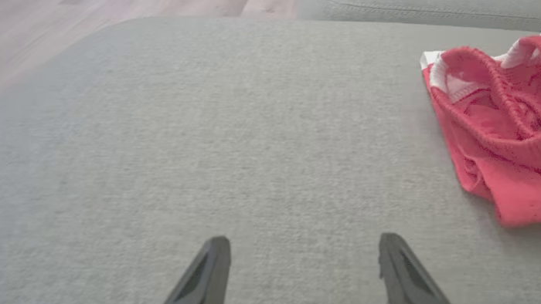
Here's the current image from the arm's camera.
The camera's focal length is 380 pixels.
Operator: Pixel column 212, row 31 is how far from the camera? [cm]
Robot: 37.7 centimeters.
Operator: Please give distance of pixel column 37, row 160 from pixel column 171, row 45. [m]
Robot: 0.163 meters.
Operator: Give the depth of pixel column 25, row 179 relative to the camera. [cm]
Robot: 21.7 centimeters.
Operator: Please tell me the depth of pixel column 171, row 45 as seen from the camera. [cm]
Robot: 35.1 centimeters.
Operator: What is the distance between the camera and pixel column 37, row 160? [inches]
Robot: 9.0 inches.
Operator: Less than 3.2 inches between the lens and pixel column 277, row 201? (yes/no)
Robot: No.
